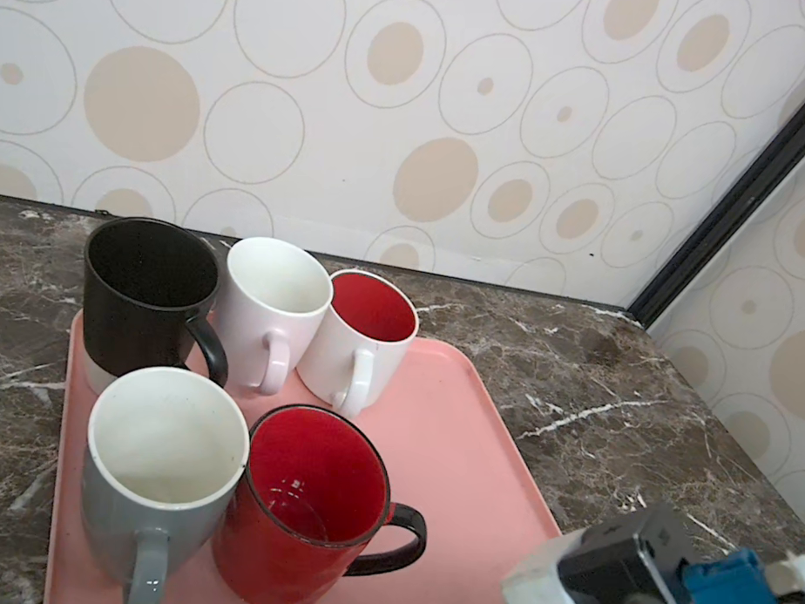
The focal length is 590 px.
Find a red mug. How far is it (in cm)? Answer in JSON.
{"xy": [309, 507], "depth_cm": 39.4}
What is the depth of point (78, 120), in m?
0.547
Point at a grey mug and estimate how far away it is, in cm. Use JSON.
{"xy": [164, 427], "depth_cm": 32.5}
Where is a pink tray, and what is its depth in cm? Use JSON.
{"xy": [437, 430], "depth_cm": 52.0}
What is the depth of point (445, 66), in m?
0.597
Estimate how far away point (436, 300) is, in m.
0.683
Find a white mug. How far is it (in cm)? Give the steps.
Location: (251, 315)
Endpoints: (252, 392), (287, 242)
Apparent size = sqrt((287 - 252)^2 + (392 - 242)^2) = 154 px
Actual size ≈ 11.1 cm
Depth = focal length * actual size / apparent size = 590 * 11.1 / 154 = 42.5 cm
